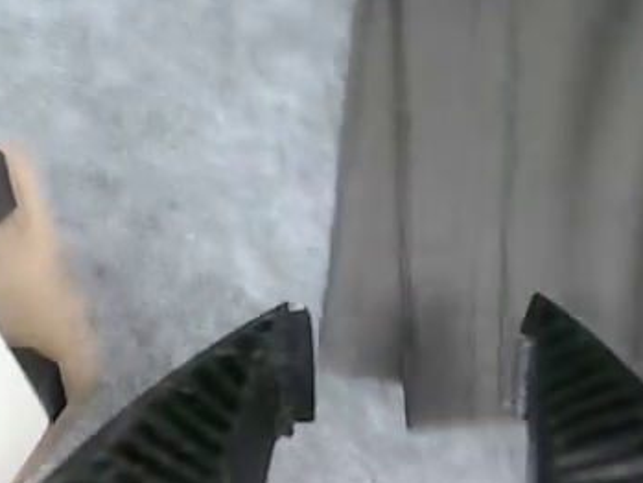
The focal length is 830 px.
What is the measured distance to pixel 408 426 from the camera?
7.21 inches

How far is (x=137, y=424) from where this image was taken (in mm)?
103

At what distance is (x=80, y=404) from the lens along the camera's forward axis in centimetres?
19.9

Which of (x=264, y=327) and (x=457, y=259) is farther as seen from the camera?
(x=457, y=259)

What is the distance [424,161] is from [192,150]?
44 millimetres

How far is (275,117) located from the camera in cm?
15.1

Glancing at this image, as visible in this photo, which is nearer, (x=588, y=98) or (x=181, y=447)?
(x=181, y=447)

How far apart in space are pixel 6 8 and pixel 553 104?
9.7 centimetres

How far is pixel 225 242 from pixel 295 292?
0.017 meters

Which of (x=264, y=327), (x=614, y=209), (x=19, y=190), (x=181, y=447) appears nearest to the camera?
(x=181, y=447)

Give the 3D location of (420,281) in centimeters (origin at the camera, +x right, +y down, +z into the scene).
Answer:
(2.0, 0.8, 16.3)

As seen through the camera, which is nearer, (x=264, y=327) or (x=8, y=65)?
(x=264, y=327)

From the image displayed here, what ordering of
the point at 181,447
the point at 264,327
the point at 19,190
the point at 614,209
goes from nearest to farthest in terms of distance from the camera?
the point at 181,447 < the point at 264,327 < the point at 614,209 < the point at 19,190

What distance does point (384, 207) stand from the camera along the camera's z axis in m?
0.156

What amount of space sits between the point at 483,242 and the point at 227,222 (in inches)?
1.96

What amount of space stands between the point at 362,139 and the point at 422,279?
32 mm

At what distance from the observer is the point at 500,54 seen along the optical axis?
0.138 metres

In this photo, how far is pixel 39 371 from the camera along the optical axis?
195mm

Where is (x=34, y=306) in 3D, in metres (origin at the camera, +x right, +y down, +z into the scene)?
(-0.063, 0.014, 0.187)

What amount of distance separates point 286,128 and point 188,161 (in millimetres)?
21

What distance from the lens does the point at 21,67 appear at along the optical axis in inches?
6.11

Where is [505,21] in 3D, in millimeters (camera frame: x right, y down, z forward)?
(30, -36, 135)

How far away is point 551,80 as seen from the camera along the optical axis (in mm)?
138
